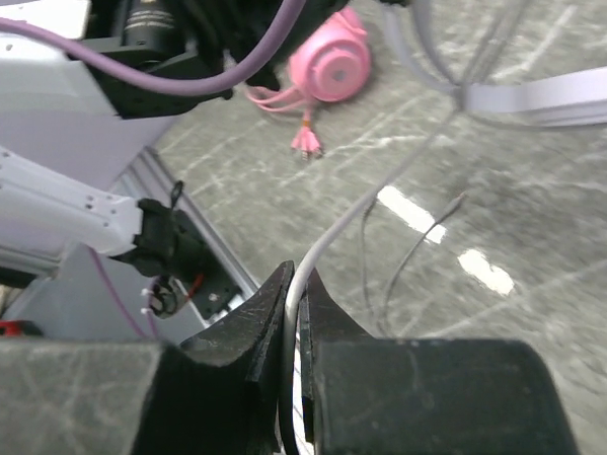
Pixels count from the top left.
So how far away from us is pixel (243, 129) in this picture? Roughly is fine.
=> Somewhere near 680 mm.
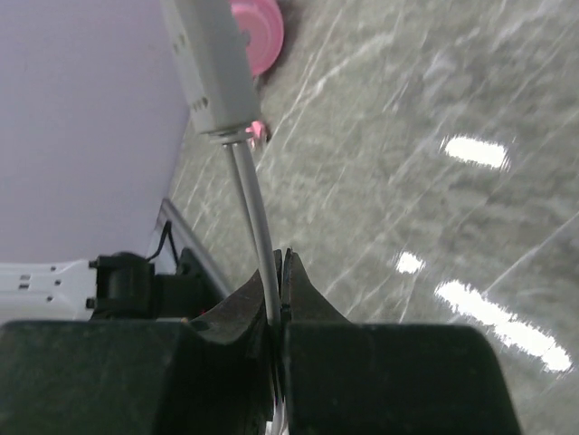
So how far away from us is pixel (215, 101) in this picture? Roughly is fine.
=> Somewhere near 67 mm.
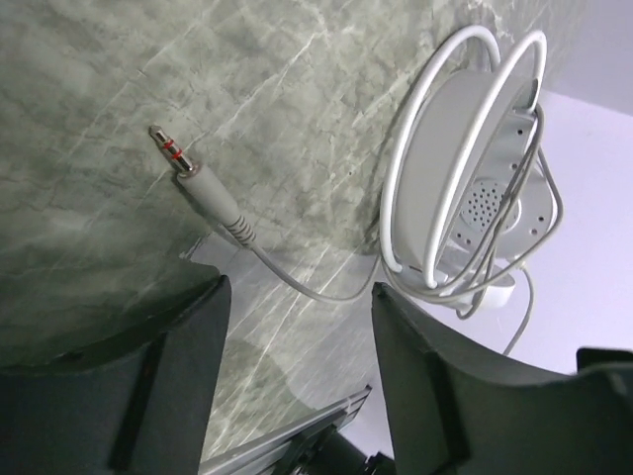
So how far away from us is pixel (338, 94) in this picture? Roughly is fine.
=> Somewhere near 151 mm.
